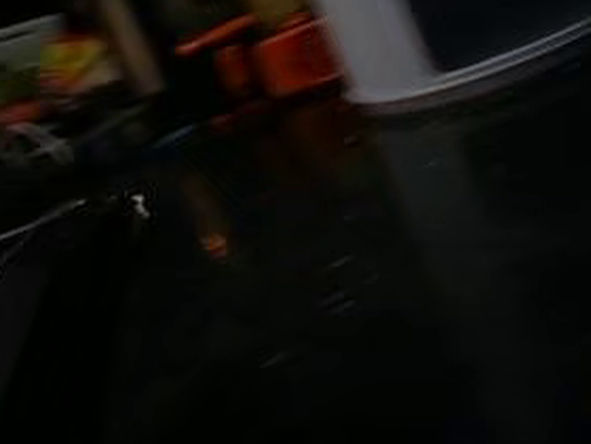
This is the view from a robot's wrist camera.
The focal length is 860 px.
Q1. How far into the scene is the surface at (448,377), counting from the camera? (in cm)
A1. 26.2 cm

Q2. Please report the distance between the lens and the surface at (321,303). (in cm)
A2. 34.5 cm

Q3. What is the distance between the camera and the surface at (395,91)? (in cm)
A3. 58.0 cm

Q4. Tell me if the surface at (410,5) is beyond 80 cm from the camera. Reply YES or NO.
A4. NO

